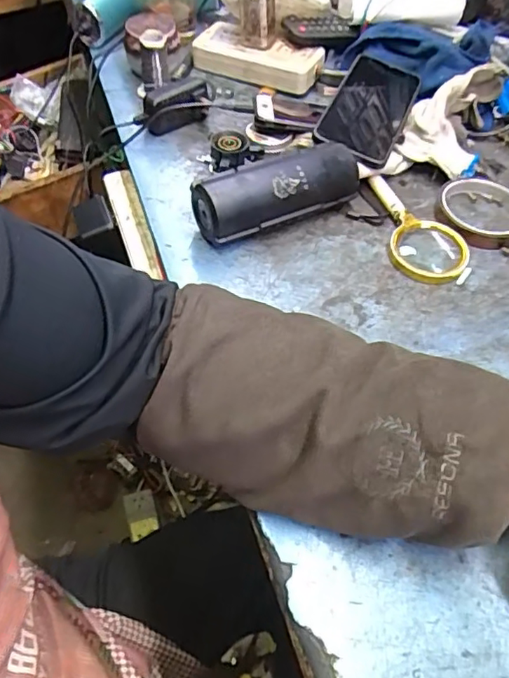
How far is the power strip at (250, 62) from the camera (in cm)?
67.0
